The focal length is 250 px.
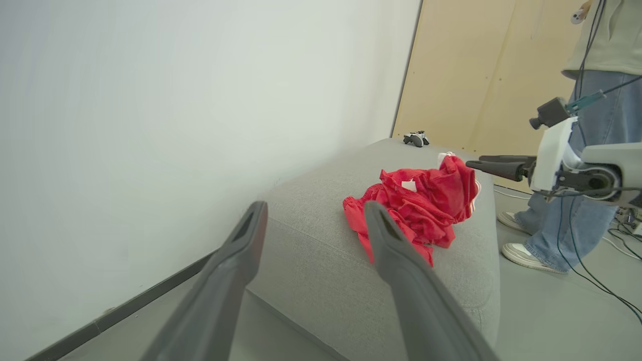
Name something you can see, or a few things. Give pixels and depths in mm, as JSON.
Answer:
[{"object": "clothing", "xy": [421, 205], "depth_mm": 456}]

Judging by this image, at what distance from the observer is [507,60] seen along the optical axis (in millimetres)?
1702

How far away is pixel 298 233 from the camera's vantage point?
1.718 feet

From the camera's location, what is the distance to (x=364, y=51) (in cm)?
132.4

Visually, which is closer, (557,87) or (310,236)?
(310,236)

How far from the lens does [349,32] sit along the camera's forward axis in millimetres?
1127

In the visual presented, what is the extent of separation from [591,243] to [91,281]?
1635 millimetres

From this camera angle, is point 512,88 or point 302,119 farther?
point 512,88

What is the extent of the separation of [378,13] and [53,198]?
1568 mm

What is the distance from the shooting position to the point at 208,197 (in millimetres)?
782

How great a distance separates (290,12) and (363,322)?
92.7cm

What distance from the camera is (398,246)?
0.275ft

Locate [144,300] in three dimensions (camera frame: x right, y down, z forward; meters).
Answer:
(-0.524, 0.320, 0.693)

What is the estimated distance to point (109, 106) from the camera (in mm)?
491

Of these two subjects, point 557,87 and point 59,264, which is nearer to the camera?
point 59,264

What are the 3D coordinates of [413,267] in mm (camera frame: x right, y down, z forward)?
(29, 24, 76)

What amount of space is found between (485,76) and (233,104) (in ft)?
6.379

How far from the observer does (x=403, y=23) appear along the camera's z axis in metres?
1.659
